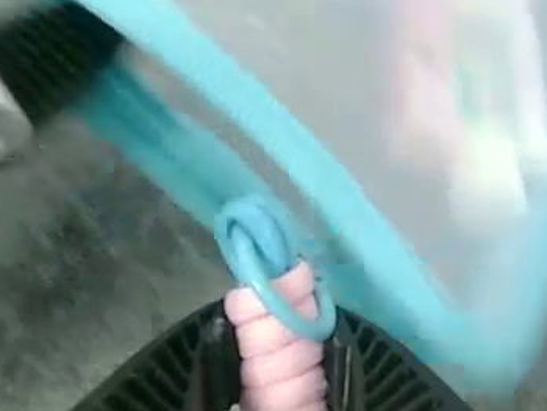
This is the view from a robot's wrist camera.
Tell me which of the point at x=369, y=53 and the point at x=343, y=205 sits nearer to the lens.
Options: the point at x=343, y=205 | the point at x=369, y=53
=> the point at x=343, y=205
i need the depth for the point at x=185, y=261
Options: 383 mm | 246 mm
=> 246 mm
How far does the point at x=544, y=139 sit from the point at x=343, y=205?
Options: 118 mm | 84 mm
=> 118 mm
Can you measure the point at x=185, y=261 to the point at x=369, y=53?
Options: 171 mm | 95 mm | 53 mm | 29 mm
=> 95 mm
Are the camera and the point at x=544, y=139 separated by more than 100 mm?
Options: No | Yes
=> Yes
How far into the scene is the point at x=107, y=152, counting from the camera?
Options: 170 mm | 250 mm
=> 250 mm
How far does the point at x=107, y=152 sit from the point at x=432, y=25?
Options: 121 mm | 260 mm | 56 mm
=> 121 mm
